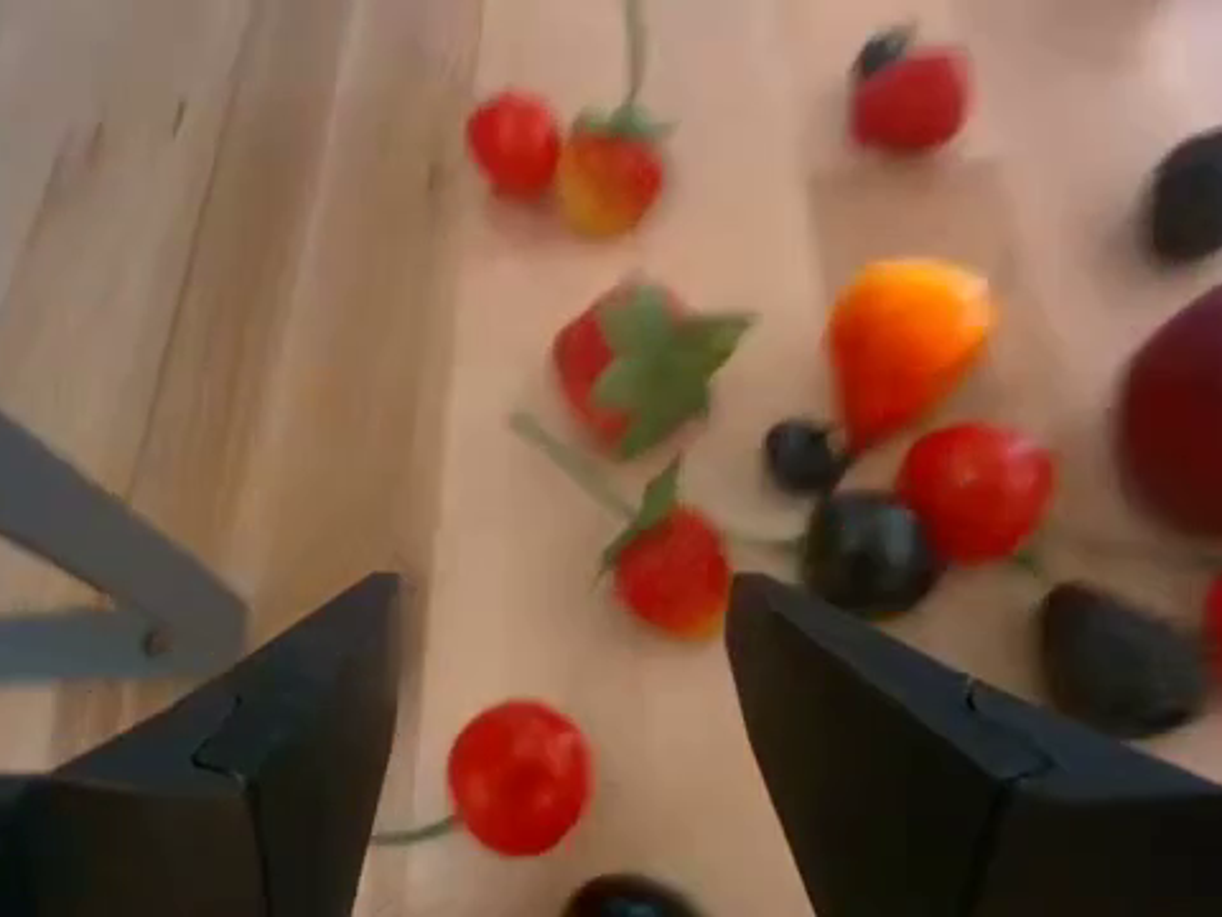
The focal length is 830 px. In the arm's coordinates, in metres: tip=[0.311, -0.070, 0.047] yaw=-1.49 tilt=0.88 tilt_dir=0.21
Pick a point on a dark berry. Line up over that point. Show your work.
Dark berry: at (1123, 663)
Spot straight below the gripper: (605, 711)
Error right in the picture: about 0.087 m
Error up in the picture: about 0.001 m
Picture right, in the arm's axes = (cos(yaw), sin(yaw)) = (cos(-1.49), sin(-1.49)) = (0.081, -0.997)
Picture up, in the arm's axes = (-sin(yaw), cos(yaw)) = (0.997, 0.081)
Move = error right * picture right + error up * picture up = 0.087 * (0.081, -0.997) + 0.001 * (0.997, 0.081) = (0.008, -0.087) m
Target = tip + move = (0.311, -0.070) + (0.008, -0.087) = (0.319, -0.157) m
Length of the move = sqrt(0.008^2 + (-0.087)^2) = 0.087 m
Lined up before the move (within 0.02 m)? 0.087 >= 0.02, so no
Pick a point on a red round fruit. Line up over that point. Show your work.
Red round fruit: at (518, 760)
Spot straight below the gripper: (605, 711)
Error right in the picture: about -0.014 m
Error up in the picture: about -0.011 m
Picture right, in the arm's axes = (cos(yaw), sin(yaw)) = (cos(-1.49), sin(-1.49)) = (0.081, -0.997)
Picture up, in the arm's axes = (-sin(yaw), cos(yaw)) = (0.997, 0.081)
Move = error right * picture right + error up * picture up = -0.014 * (0.081, -0.997) + (-0.011) * (0.997, 0.081) = (-0.012, 0.013) m
Target = tip + move = (0.311, -0.070) + (-0.012, 0.013) = (0.299, -0.057) m
Length of the move = sqrt((-0.012)^2 + 0.013^2) = 0.018 m
Lined up before the move (within 0.02 m)? 0.018 < 0.02, so yes
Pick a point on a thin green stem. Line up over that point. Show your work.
Thin green stem: at (411, 839)
Spot straight below the gripper: (605, 711)
Error right in the picture: about -0.037 m
Error up in the picture: about -0.022 m
Picture right, in the arm's axes = (cos(yaw), sin(yaw)) = (cos(-1.49), sin(-1.49)) = (0.081, -0.997)
Picture up, in the arm's axes = (-sin(yaw), cos(yaw)) = (0.997, 0.081)
Move = error right * picture right + error up * picture up = -0.037 * (0.081, -0.997) + (-0.022) * (0.997, 0.081) = (-0.025, 0.035) m
Target = tip + move = (0.311, -0.070) + (-0.025, 0.035) = (0.286, -0.035) m
Length of the move = sqrt((-0.025)^2 + 0.035^2) = 0.043 m
Lined up before the move (within 0.02 m)? 0.043 >= 0.02, so no
